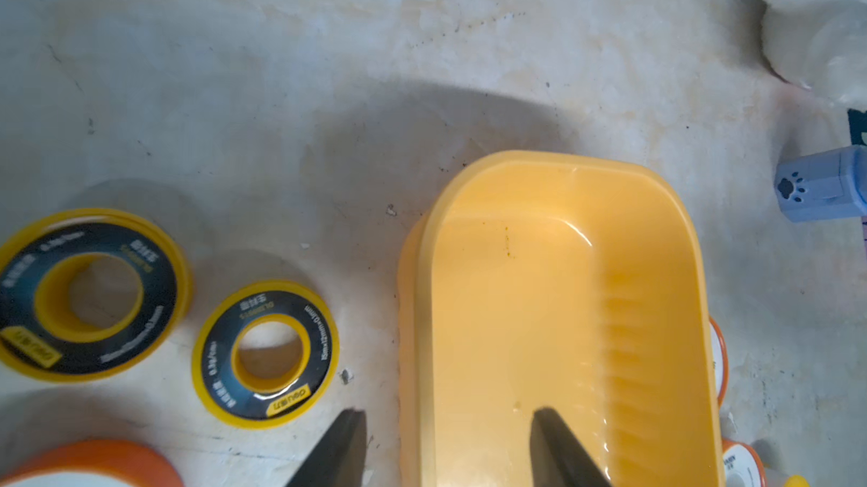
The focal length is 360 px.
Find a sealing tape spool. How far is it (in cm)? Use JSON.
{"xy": [38, 338], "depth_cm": 12.2}
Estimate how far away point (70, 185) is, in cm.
13.9
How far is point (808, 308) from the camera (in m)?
0.368
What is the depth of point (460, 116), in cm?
21.5
